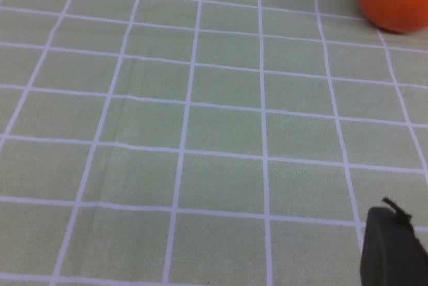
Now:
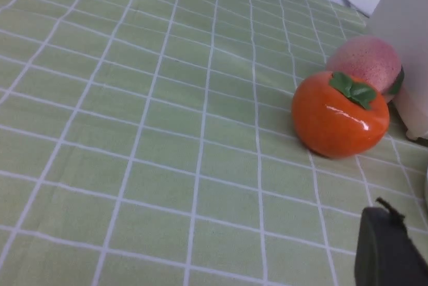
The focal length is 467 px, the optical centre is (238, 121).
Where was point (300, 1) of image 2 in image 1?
out of view
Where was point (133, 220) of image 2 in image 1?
[205, 121]
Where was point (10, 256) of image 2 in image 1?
[95, 167]
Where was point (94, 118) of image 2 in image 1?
[149, 29]
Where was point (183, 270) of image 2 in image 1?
[261, 163]
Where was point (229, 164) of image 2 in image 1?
[293, 55]
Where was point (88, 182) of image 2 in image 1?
[155, 91]
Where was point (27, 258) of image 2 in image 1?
[111, 167]
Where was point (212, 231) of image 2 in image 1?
[284, 123]
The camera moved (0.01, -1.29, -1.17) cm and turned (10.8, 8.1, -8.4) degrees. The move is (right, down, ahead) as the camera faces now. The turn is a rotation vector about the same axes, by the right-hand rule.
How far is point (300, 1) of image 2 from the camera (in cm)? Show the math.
Same point in image 1: out of view, so can't triangulate
Depth by eye ≈ 74.5 cm
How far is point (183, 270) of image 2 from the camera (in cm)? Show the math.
Same point in image 1: (261, 163)
Lens distortion: small
Without the rotation = (261, 163) rotated by (-10.8, -8.1, 8.4) degrees = (181, 253)
Parallax in y = 253 − 270 = -17 px
Pixels from centre = 253 − 121 = 132 px
Depth = (focal length × move down − pixels from centre × move ahead) / parallax = (467 × (-1.29) − 132 × (-1.17)) / (-17) = (-602.43 − (-154.44)) / (-17) = -447.99 / (-17) = 26.4 cm
